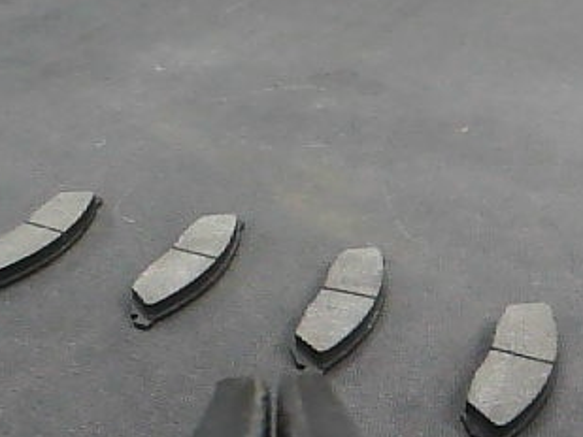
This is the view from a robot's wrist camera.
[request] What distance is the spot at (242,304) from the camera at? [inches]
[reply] 21.6 inches, roughly.
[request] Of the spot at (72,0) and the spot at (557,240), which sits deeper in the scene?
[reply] I think the spot at (72,0).
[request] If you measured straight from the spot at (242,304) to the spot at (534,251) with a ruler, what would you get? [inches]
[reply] About 7.4 inches.
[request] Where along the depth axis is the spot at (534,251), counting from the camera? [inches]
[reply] Somewhere near 23.3 inches.
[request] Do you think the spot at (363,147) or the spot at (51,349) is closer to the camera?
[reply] The spot at (51,349) is closest.
